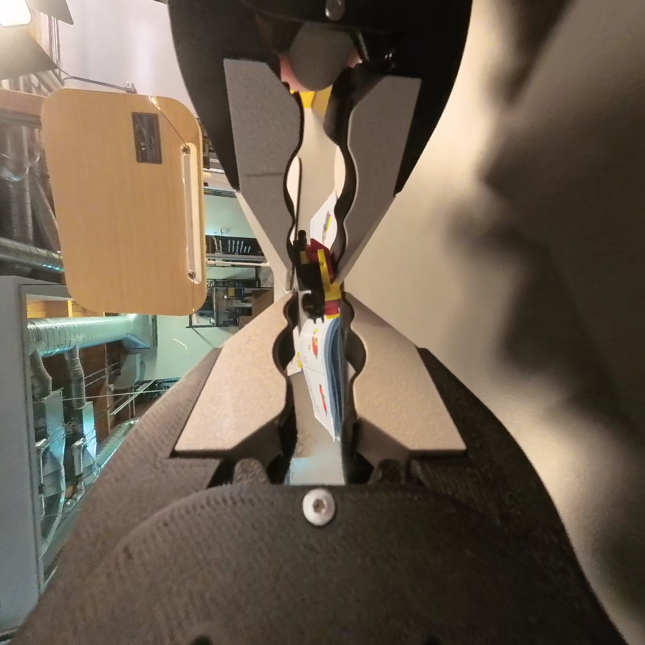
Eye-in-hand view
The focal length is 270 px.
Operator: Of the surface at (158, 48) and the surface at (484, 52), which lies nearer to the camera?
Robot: the surface at (484, 52)
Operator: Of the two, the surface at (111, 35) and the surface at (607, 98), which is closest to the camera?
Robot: the surface at (607, 98)
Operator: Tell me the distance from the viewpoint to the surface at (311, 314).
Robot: ~14.3 centimeters
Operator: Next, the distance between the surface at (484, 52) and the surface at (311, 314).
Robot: ~14.3 centimeters
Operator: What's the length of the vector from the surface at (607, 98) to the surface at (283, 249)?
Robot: ~12.3 centimeters
